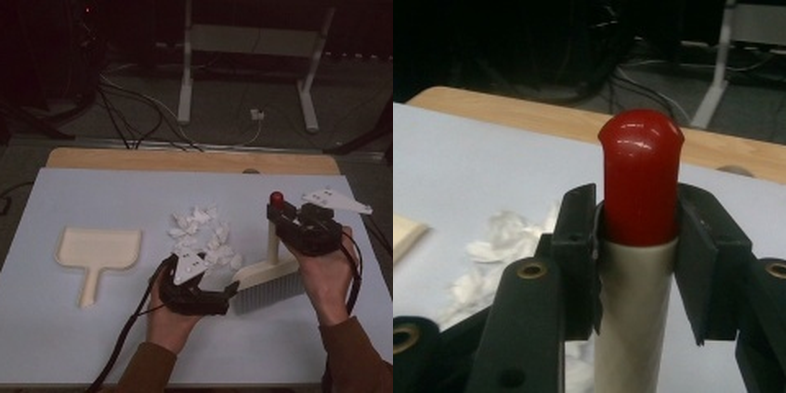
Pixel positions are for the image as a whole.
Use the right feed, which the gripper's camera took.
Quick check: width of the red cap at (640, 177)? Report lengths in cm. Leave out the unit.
1.7

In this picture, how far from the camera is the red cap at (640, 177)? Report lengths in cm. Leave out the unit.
8.3

